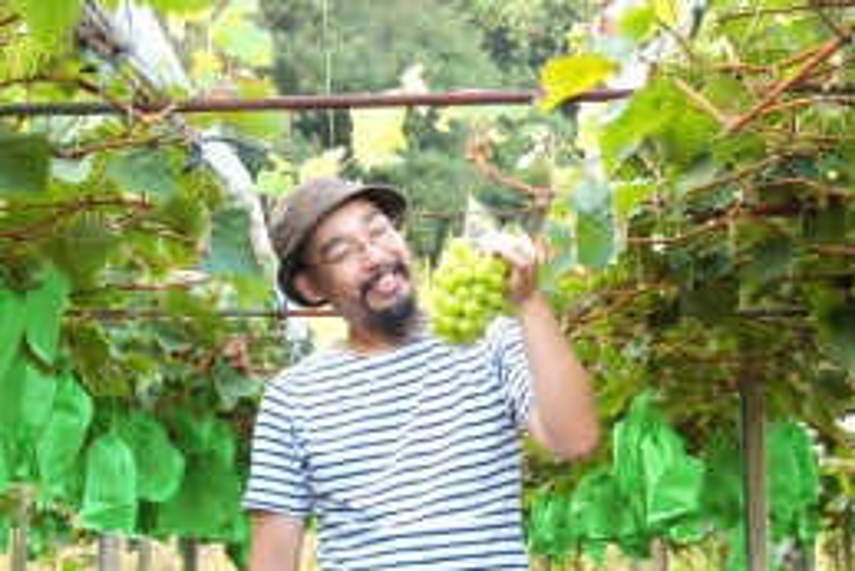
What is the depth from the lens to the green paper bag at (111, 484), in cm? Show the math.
Opposite edges: (116, 437), (105, 534)
True size parallel to the image plane ≈ 29.5 cm
Size in the image = √((116 − 105)² + (534 − 437)²) = 98 px
Focal length ≈ 1930 px
Depth = focal length × true size / size in the image = 1930 × 29.5 / 98 = 581.0 cm
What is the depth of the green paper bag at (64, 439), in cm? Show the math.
Opposite edges: (76, 381), (43, 502)
True size parallel to the image plane ≈ 30.3 cm
Size in the image = √((76 − 43)² + (502 − 381)²) = 125 px
Depth = focal length × true size / size in the image = 1930 × 30.3 / 125 = 467.8 cm
